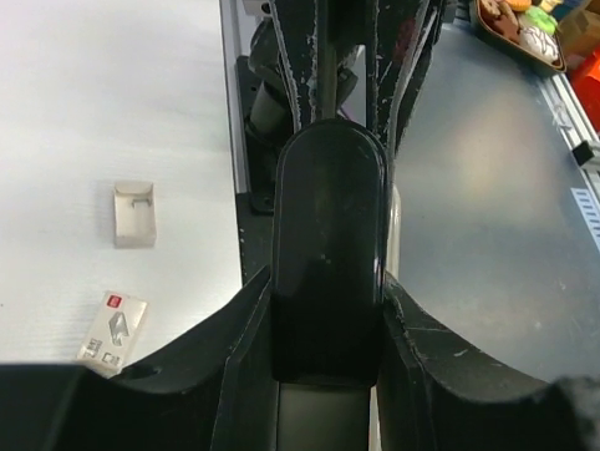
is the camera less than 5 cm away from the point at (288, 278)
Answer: No.
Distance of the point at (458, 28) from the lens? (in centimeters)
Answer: 76.4 cm.
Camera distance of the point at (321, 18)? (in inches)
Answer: 5.1 in.
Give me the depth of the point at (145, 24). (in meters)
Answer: 0.519 m.
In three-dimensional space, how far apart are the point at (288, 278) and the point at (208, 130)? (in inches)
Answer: 15.4 in.
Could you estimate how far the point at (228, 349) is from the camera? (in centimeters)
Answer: 8.6 cm.
